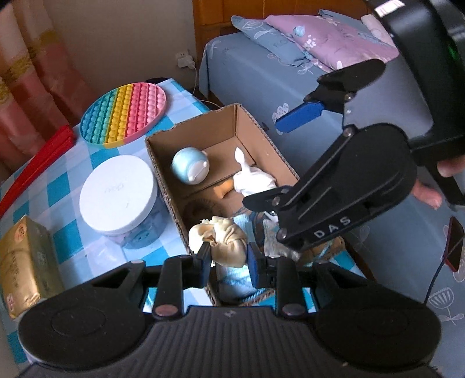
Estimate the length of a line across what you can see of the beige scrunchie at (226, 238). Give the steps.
Physical span ≈ 3.4 cm
Opposite edges: (215, 262), (220, 217)
Span in pixels = sqrt((220 - 215)^2 + (262 - 217)^2) = 45 px
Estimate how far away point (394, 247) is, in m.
0.512
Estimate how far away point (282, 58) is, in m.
0.733
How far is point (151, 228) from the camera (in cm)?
25.6
